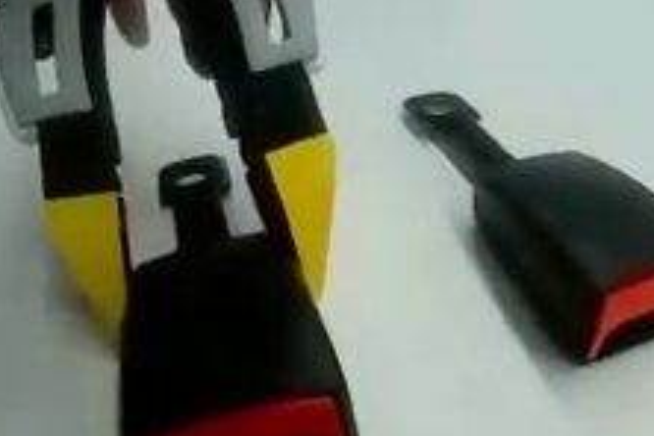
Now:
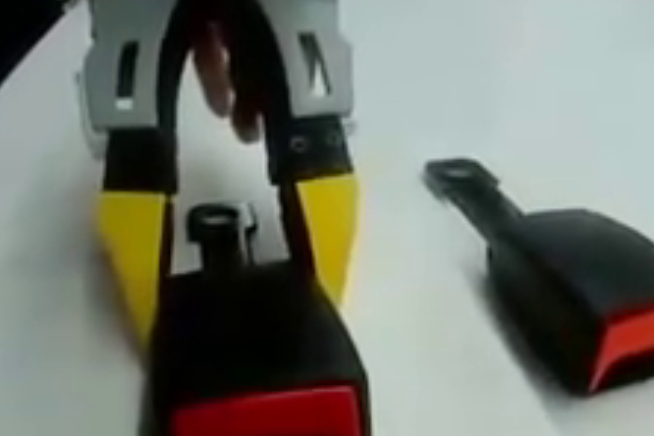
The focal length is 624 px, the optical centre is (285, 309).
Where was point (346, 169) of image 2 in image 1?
[317, 129]
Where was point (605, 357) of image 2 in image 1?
[605, 325]
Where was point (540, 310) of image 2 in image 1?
[534, 273]
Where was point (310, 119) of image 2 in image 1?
[271, 72]
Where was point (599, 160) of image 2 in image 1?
[584, 86]
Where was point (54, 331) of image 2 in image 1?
[26, 320]
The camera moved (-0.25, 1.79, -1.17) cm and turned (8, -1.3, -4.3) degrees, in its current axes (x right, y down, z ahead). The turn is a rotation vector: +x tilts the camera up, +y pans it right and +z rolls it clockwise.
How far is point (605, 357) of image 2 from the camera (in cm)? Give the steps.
Same point in image 1: (605, 325)
Lens distortion: too large to triangulate
Depth by eye: about 15.8 cm
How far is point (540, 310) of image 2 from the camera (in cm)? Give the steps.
Same point in image 1: (534, 273)
Lens distortion: too large to triangulate
Depth by eye: about 18.2 cm
